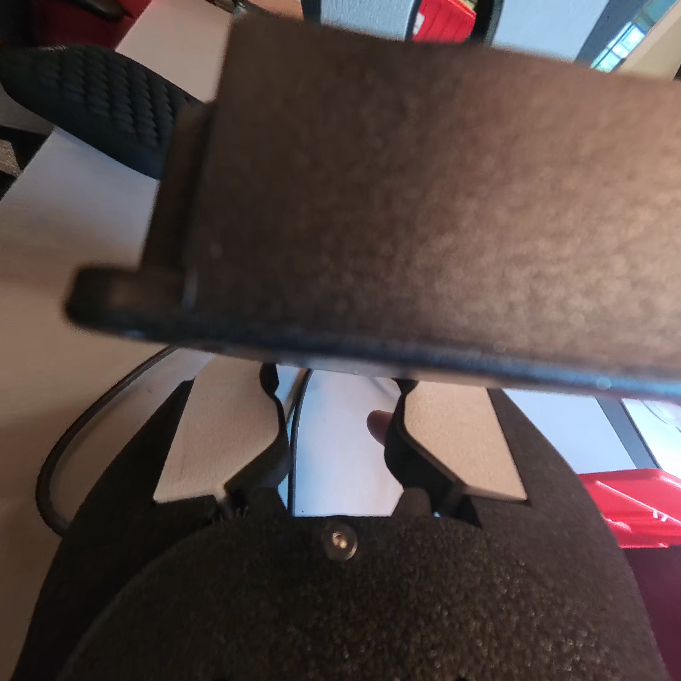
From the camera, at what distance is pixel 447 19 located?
0.623 metres

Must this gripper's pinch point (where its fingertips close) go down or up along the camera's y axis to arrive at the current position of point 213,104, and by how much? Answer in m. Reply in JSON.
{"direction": "up", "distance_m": 0.026}

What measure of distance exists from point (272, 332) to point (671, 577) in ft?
0.966

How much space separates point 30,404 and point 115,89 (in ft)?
0.936

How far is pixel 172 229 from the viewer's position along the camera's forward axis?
0.132 feet

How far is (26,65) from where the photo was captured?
0.232 metres

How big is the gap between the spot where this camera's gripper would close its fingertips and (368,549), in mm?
105

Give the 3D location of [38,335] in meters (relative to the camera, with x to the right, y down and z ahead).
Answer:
(-0.167, -0.003, 0.158)

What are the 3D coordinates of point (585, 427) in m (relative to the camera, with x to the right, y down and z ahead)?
(0.261, 0.093, 0.305)

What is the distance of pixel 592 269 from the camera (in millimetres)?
37

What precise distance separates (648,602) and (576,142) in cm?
29.0

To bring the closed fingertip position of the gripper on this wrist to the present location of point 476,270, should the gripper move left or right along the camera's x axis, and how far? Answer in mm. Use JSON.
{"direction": "right", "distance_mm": 18}

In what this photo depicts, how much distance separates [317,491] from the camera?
6.80 inches

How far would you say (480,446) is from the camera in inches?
2.77

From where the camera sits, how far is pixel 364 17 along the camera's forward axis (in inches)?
2.64

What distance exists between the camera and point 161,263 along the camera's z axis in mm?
39

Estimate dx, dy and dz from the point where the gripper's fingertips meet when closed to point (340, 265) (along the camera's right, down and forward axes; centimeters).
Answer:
(0.1, -0.2, -10.7)

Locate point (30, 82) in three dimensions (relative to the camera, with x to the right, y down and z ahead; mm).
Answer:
(-246, -204, 226)

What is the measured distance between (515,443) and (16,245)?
0.279 metres

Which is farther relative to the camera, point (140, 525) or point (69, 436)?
point (69, 436)

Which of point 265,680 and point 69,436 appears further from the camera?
point 69,436

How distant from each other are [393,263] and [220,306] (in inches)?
0.92

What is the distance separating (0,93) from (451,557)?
0.519 meters

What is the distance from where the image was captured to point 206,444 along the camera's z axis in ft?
0.231

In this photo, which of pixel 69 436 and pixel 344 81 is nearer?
pixel 344 81
